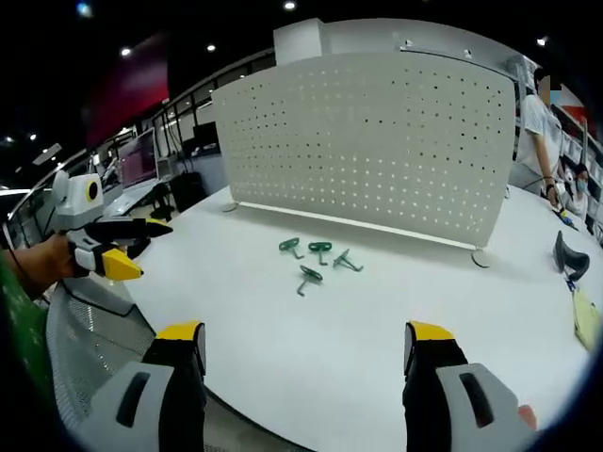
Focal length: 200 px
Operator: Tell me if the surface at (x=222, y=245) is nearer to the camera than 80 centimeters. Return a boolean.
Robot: True
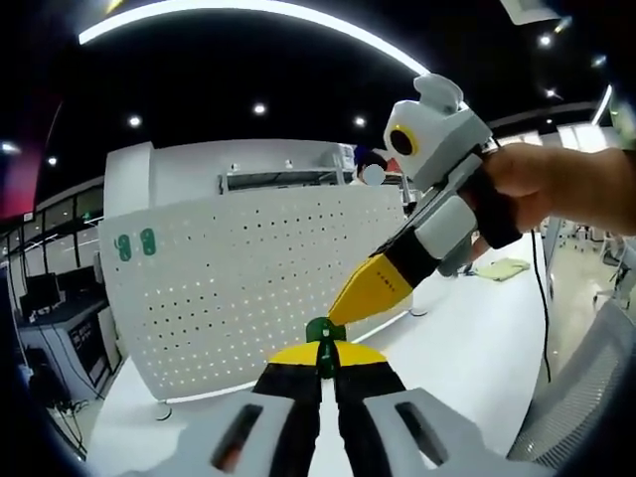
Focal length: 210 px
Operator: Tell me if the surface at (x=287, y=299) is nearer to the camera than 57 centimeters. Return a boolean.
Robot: True
